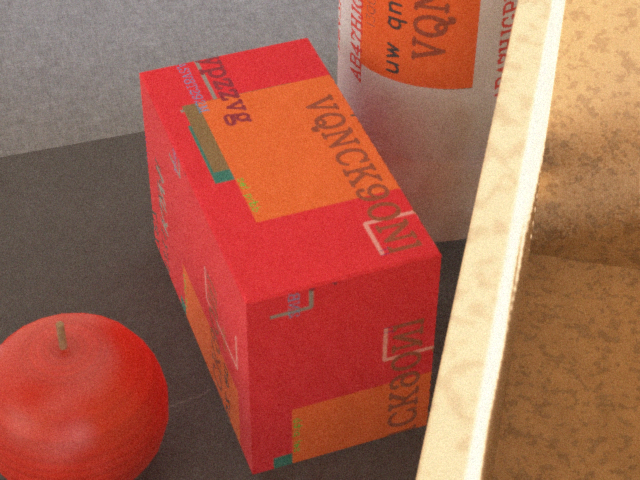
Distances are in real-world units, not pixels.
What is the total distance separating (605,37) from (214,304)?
0.16 meters

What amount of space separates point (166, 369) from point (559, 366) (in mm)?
138

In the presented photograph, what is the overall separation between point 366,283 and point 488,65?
11.2 centimetres

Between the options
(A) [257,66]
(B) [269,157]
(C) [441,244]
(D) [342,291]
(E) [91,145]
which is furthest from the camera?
(E) [91,145]

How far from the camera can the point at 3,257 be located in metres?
0.56

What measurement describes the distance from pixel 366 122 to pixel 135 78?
1.67m

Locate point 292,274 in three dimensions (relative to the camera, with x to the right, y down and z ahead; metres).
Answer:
(-0.008, 0.010, 0.441)

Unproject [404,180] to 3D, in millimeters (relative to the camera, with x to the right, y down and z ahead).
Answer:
(32, -22, 552)

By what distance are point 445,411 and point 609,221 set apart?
0.33m

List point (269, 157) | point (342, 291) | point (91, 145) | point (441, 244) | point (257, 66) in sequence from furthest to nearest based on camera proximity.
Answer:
point (91, 145) → point (441, 244) → point (257, 66) → point (269, 157) → point (342, 291)

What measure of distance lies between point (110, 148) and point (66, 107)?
155.0 cm

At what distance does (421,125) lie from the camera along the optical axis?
0.53 metres

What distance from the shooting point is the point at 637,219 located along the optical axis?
539mm

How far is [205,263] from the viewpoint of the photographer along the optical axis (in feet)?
1.57

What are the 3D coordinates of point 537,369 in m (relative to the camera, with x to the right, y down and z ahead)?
(0.076, 0.045, 0.519)

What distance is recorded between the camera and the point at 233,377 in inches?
18.85

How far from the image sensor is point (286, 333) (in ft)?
1.47

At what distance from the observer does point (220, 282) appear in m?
0.46

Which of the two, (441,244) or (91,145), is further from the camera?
(91,145)

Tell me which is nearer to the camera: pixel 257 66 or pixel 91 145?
pixel 257 66

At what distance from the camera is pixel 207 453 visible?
0.49m

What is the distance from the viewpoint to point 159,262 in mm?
561
